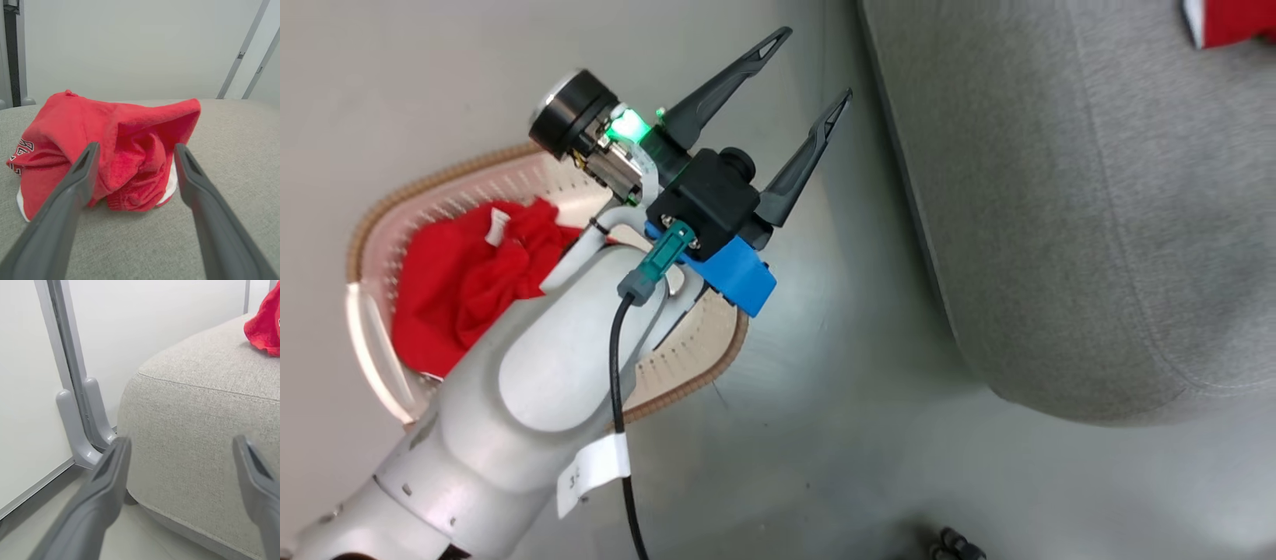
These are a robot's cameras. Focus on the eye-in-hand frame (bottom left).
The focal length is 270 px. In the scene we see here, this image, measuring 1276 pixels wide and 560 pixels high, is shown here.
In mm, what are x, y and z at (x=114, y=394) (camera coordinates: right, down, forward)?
(-65, -71, 758)

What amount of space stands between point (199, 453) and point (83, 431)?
0.412m

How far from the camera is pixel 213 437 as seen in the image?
30.5cm

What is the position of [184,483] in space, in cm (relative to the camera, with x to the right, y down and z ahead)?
(6.2, 8.7, 36.4)

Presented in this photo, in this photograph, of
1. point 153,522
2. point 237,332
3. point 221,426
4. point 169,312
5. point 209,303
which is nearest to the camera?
point 221,426

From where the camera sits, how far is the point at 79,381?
0.660 m

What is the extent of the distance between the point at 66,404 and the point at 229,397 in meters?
0.423

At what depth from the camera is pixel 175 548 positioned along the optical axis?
0.509 meters

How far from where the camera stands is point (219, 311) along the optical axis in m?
1.097

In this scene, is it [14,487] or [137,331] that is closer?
[14,487]

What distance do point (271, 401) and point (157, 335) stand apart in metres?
0.623

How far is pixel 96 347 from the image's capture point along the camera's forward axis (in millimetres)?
670

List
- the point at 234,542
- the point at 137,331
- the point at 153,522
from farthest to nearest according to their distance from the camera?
1. the point at 137,331
2. the point at 153,522
3. the point at 234,542

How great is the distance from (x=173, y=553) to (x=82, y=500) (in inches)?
19.15

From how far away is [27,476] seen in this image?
0.596 metres

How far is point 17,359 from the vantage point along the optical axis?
528mm

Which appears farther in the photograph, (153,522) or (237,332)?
(153,522)

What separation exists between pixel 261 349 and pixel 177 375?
11.6 centimetres

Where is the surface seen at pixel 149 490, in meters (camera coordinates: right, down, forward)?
(0.016, 0.111, 0.428)

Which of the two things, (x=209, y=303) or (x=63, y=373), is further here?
(x=209, y=303)

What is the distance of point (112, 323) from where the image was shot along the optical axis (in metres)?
0.687

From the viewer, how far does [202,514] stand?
36.8cm

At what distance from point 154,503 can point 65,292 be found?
451 mm
